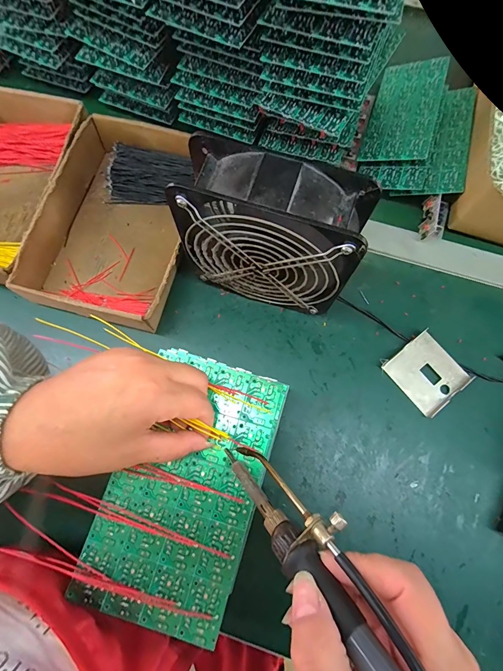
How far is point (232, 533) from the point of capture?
22.4 cm

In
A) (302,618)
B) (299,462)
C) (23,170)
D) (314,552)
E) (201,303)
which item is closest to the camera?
(302,618)

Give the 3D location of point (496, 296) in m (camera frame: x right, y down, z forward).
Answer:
(0.281, -0.044, 0.370)

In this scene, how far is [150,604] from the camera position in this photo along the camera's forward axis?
0.212m

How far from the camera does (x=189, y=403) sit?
0.201 metres

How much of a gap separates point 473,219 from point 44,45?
549 mm

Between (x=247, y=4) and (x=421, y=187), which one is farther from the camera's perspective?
(x=421, y=187)

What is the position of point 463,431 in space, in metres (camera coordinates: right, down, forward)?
(0.213, 0.097, 0.323)

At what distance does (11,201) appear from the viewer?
0.389 metres

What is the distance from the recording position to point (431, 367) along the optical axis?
1.117ft

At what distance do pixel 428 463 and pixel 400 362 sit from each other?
10.1 centimetres

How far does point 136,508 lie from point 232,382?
11.2 centimetres

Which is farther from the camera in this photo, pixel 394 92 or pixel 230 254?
pixel 394 92

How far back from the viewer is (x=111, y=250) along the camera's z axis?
37.2 centimetres

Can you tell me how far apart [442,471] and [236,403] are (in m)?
0.225

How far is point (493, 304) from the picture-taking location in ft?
1.204

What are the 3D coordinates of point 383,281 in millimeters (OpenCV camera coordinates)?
(152, -62, 372)

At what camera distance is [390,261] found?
0.381 m

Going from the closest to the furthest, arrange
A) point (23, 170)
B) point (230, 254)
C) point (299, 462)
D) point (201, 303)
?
point (230, 254), point (299, 462), point (201, 303), point (23, 170)

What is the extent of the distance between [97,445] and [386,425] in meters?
0.271

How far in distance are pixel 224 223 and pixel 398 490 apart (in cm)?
29.2

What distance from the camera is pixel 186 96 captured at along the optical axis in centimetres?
39.4

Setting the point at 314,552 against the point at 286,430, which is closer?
the point at 314,552
